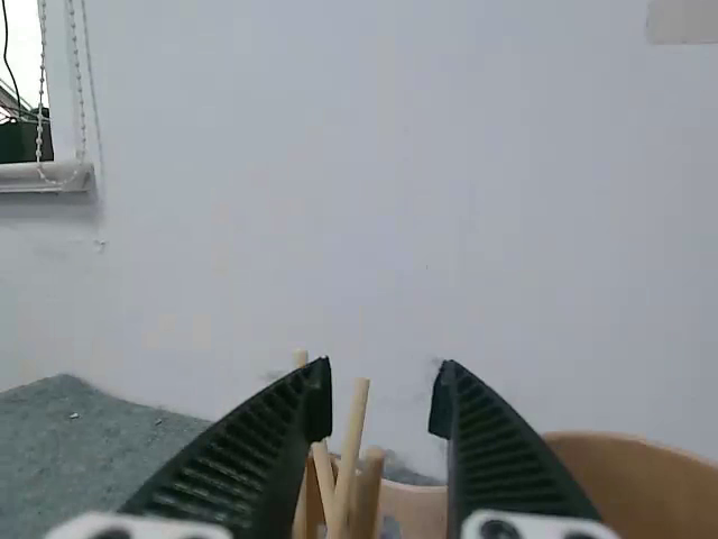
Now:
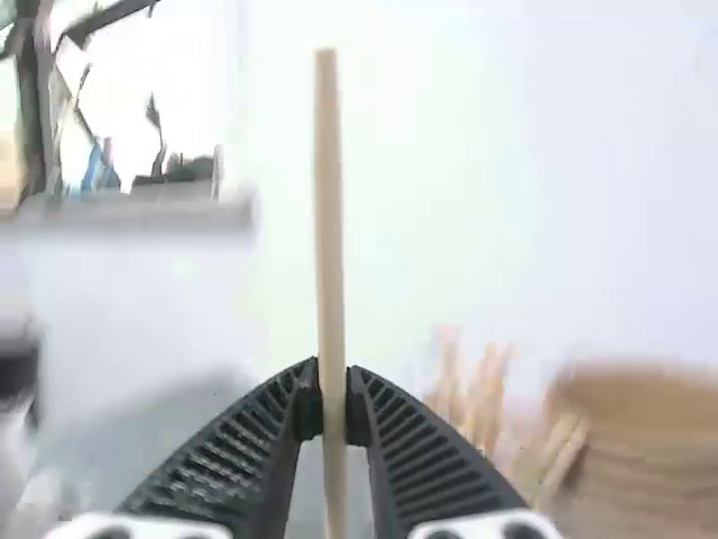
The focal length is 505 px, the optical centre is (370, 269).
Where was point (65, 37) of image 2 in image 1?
out of view
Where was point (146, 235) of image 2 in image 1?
out of view
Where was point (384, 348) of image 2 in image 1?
[262, 357]
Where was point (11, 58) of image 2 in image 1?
out of view
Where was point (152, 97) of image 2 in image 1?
out of view
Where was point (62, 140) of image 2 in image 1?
out of view
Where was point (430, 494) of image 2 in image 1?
on the gripper
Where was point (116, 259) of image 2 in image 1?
out of view
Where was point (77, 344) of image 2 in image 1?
out of view
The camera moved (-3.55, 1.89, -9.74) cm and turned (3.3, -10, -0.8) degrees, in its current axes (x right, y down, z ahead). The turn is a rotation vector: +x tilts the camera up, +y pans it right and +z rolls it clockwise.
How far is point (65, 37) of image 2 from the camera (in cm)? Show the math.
Same point in image 1: out of view, so can't triangulate
Estimated depth ≈ 101.1 cm
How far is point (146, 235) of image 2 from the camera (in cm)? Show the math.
Same point in image 1: out of view, so can't triangulate
Estimated depth ≈ 83.7 cm
